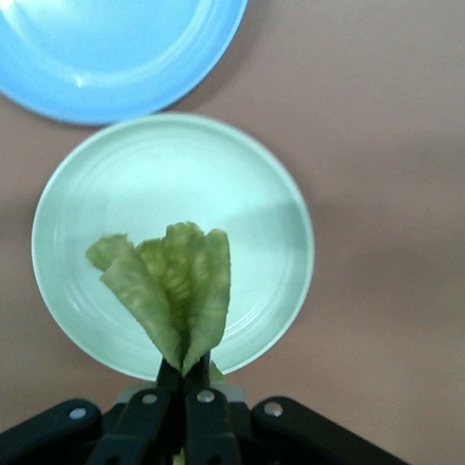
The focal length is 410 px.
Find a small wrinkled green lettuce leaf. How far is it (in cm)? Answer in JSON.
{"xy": [171, 280], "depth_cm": 15.8}
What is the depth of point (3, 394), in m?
0.361
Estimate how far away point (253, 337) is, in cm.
31.0
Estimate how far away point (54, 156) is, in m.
0.302
